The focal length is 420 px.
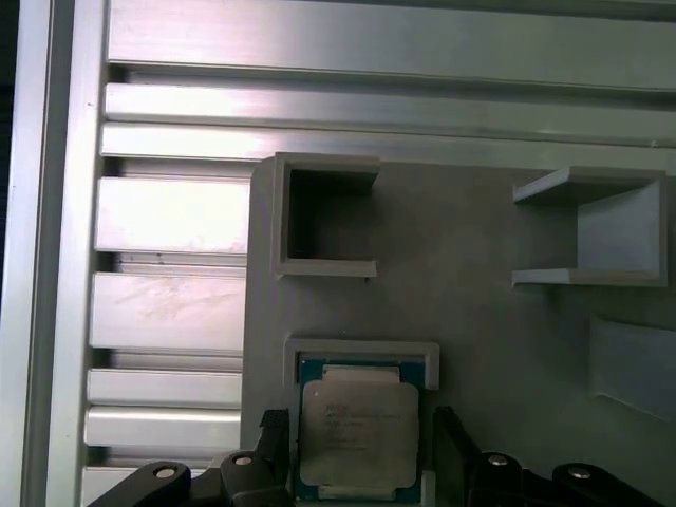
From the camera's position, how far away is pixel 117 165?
0.581 ft

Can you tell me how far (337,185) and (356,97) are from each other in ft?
0.163

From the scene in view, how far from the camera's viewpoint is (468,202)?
6.75 inches

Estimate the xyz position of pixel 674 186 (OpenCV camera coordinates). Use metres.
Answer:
(0.141, -0.030, 0.172)

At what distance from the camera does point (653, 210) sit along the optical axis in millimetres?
134

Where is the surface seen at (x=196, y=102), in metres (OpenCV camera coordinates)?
(-0.059, -0.066, 0.177)

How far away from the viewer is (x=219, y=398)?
17.2cm

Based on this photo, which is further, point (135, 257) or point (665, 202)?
point (135, 257)

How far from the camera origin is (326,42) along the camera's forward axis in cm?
17.8

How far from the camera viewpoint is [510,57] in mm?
180

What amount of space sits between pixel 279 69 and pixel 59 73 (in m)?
0.093

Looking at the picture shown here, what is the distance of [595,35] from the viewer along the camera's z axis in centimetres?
18.2

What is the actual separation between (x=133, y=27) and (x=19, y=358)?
0.146m

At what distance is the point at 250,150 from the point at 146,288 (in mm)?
72

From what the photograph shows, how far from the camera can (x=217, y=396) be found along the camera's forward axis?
172mm

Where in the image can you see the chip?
[359,435]

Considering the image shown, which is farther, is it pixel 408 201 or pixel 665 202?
pixel 408 201

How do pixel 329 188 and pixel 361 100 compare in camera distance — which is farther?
pixel 361 100
